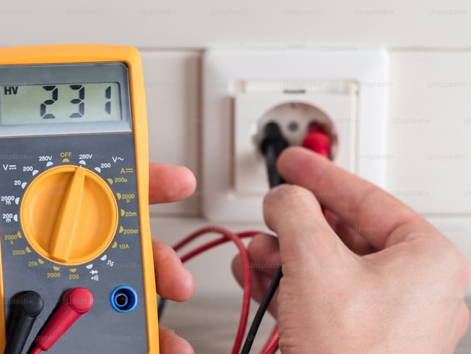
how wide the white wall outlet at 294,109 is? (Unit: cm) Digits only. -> 8.2
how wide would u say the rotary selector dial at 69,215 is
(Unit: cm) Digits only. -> 3.8
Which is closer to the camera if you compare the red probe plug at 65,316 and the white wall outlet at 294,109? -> red probe plug
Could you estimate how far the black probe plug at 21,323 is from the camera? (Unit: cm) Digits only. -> 37.0
